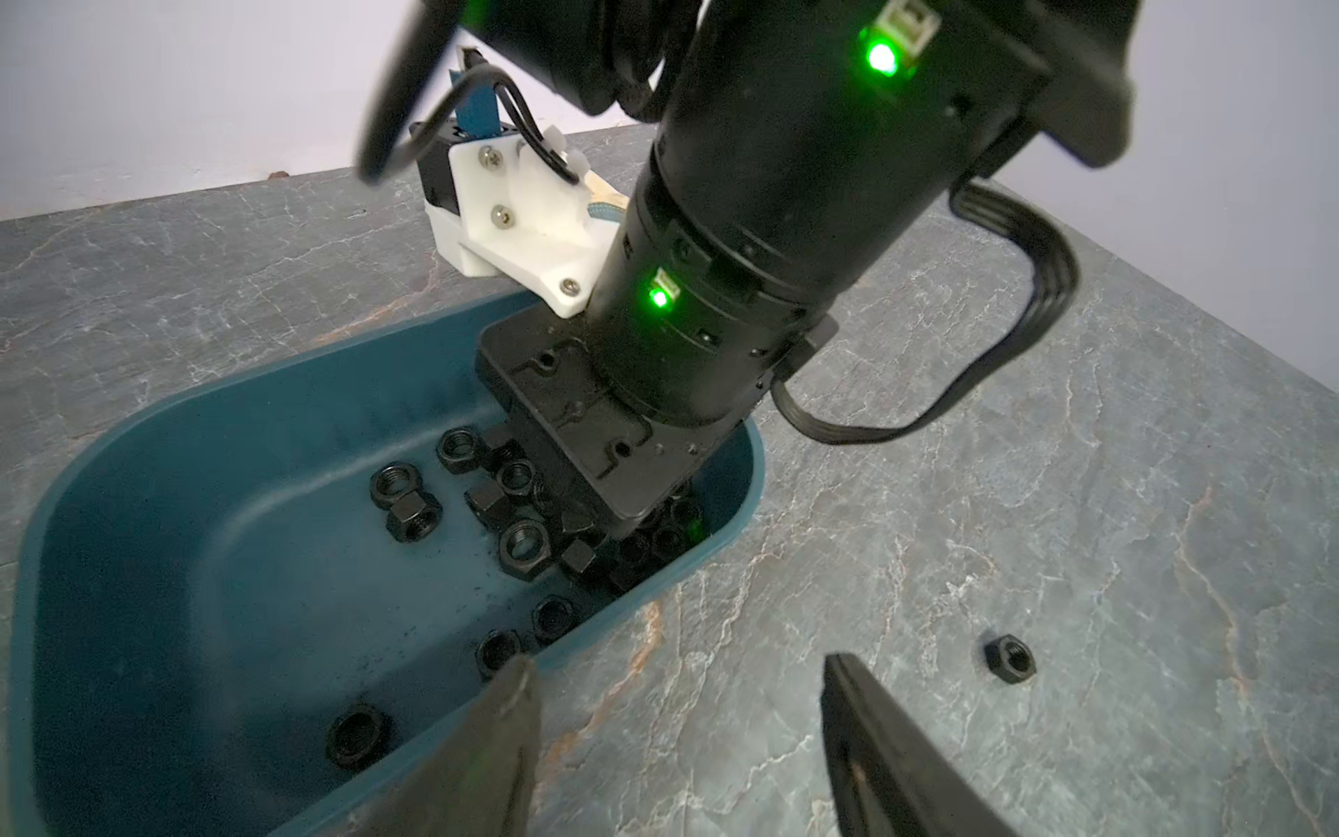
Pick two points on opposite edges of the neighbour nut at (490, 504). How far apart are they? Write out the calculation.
Real size ≈ 2.4 cm
Edges: (475, 484), (506, 525)
Apparent size = sqrt((506 - 475)^2 + (525 - 484)^2) = 51 px
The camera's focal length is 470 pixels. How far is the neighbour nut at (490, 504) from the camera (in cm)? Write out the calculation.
Distance = focal length * real size / apparent size = 470 * 2.4 / 51 = 22.1 cm
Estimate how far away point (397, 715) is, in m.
0.19
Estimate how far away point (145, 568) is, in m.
0.18
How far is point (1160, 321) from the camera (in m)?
0.43
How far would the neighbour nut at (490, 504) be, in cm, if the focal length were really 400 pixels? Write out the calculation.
Distance = focal length * real size / apparent size = 400 * 2.4 / 51 = 18.8 cm
